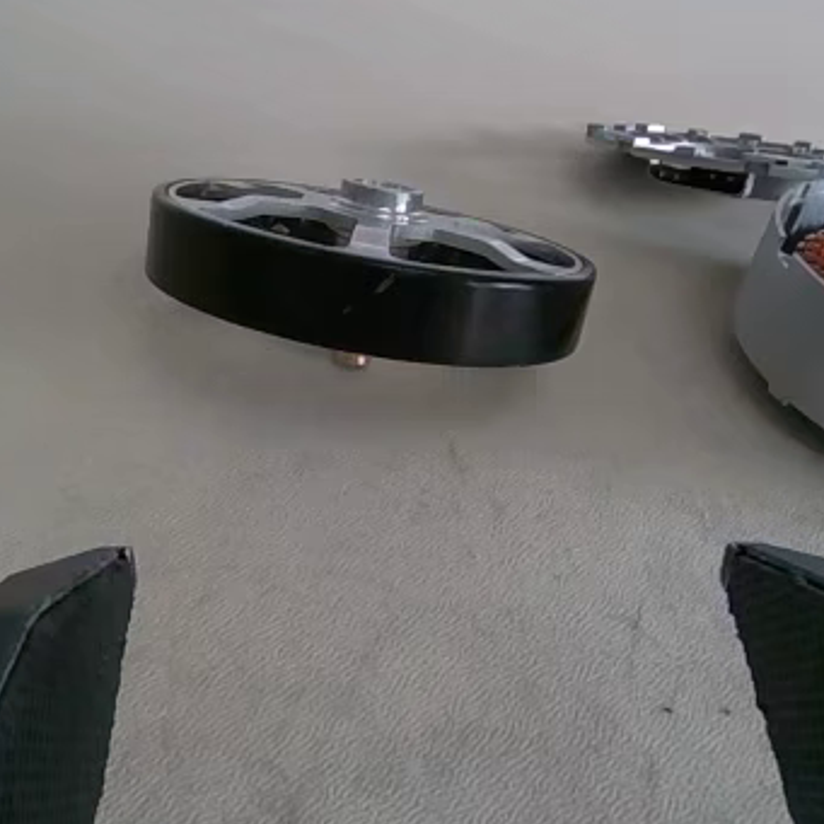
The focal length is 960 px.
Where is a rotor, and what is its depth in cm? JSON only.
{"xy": [370, 269], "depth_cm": 14.4}
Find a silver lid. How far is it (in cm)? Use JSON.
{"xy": [745, 151], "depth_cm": 26.5}
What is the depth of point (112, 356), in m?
0.181
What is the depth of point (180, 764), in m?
0.117
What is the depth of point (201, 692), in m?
0.126
